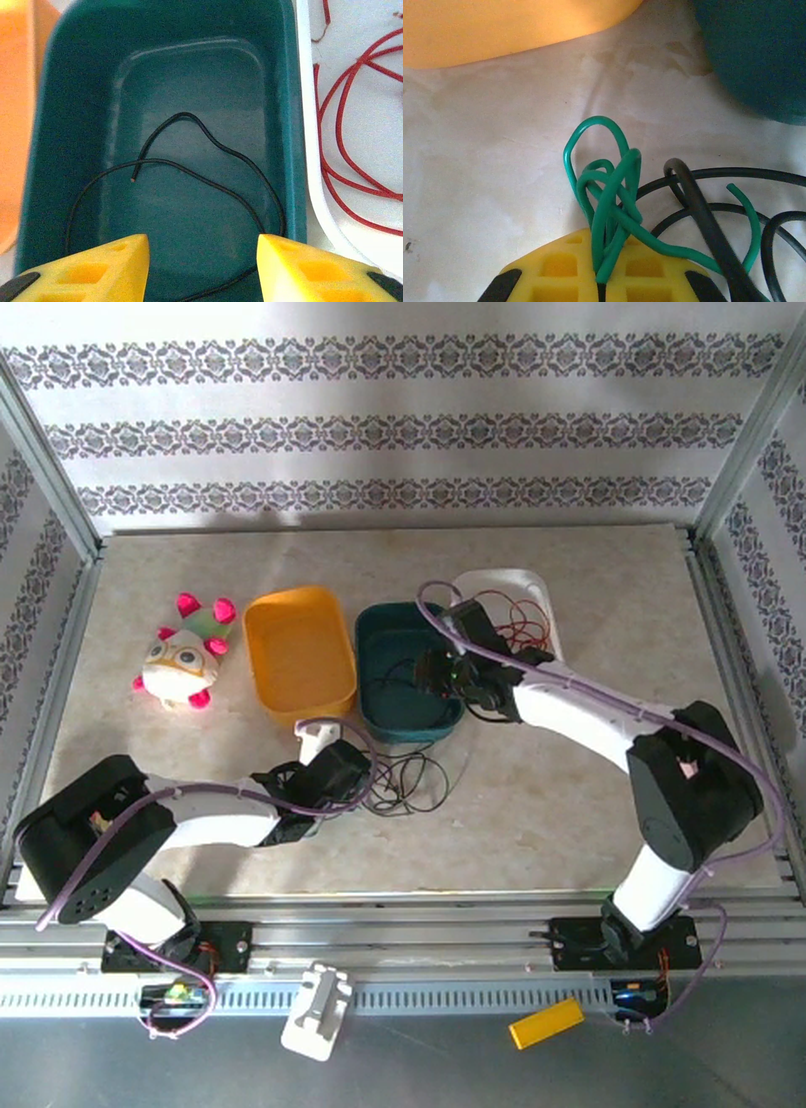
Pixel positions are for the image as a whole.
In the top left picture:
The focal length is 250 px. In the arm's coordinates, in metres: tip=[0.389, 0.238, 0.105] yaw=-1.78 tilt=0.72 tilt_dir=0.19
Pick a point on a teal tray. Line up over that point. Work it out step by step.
Teal tray: pixel (82, 76)
Going straight down, the gripper lands at: (241, 227)
Offset right in the image: about -0.112 m
Offset up in the image: about 0.114 m
Image right, in the arm's axes = (cos(yaw), sin(yaw)) = (cos(-1.78), sin(-1.78)) = (-0.208, -0.978)
Image up, in the arm's axes = (-sin(yaw), cos(yaw)) = (0.978, -0.208)
Move = offset right * image right + offset up * image up = -0.112 * (-0.208, -0.978) + 0.114 * (0.978, -0.208) = (0.135, 0.086) m
Target = tip + move = (0.389, 0.238) + (0.135, 0.086) = (0.524, 0.324) m
Length of the move = sqrt(0.135^2 + 0.086^2) = 0.160 m
Already lined up (within 0.02 m)? 0.160 >= 0.02, so no
